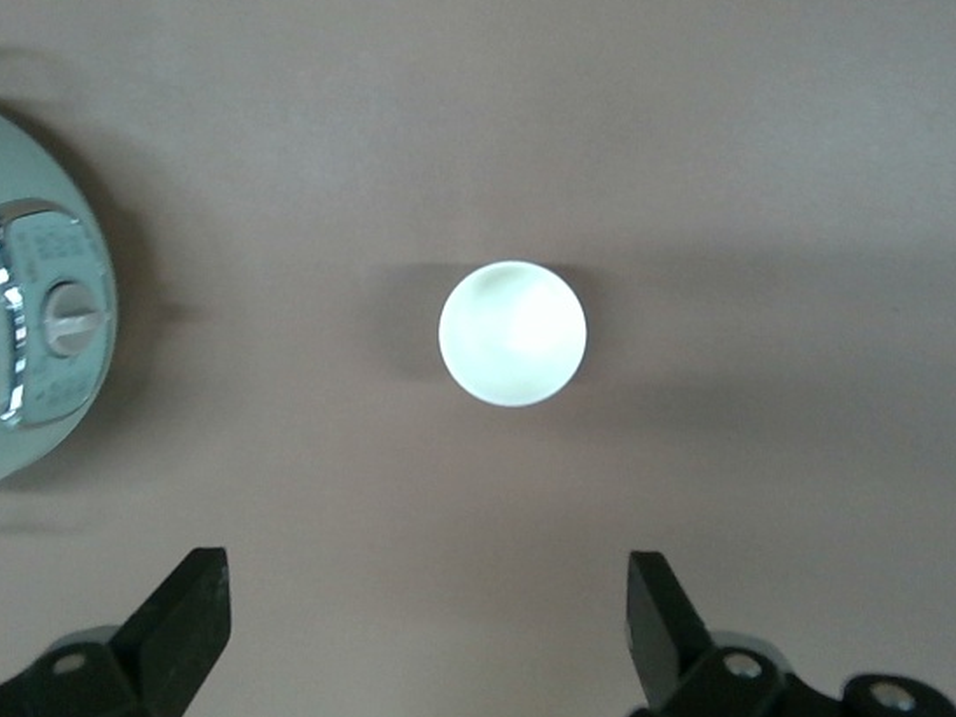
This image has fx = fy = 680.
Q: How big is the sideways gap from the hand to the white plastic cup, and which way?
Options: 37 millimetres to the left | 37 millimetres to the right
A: 37 millimetres to the right
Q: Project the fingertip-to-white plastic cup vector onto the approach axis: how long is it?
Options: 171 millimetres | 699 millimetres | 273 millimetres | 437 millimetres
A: 273 millimetres
